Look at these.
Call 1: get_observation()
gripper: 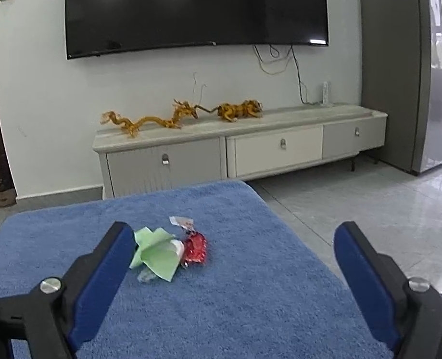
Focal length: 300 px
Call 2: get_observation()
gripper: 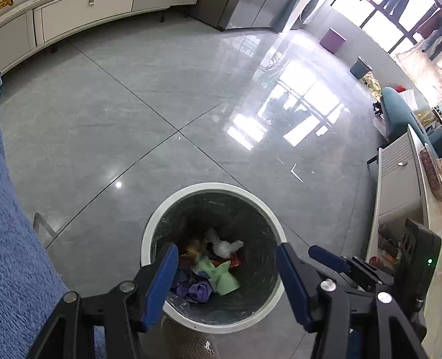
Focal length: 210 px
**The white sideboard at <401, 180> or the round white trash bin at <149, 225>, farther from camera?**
The white sideboard

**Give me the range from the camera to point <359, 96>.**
~184 centimetres

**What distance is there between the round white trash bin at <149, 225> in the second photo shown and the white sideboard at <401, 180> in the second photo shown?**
~104 centimetres

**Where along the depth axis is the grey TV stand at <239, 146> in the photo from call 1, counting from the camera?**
~149 centimetres

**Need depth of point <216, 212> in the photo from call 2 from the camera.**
~41 centimetres

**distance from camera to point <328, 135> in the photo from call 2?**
~108 centimetres

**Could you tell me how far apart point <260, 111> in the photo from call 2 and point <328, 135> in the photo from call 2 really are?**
~47 centimetres

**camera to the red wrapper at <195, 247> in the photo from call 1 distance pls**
~46 centimetres

